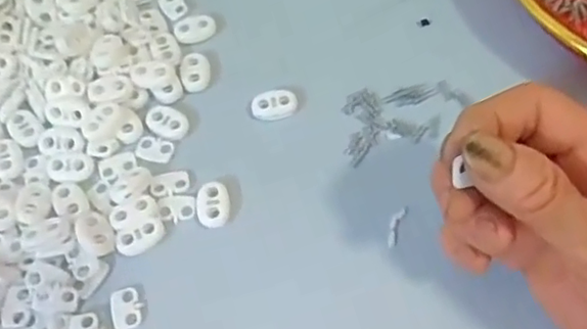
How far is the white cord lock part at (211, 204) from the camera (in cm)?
28.0
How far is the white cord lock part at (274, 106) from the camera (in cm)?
30.1
